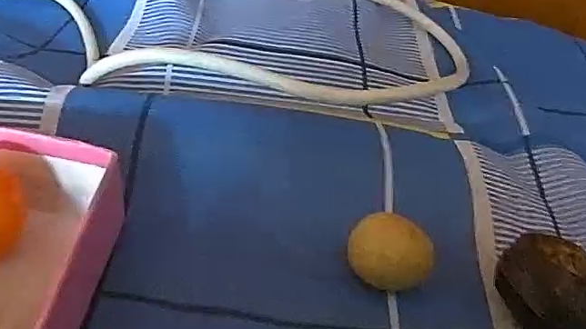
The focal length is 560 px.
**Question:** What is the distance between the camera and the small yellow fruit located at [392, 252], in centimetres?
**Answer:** About 17.7 centimetres.

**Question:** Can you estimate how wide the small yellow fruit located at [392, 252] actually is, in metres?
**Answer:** About 0.029 metres.

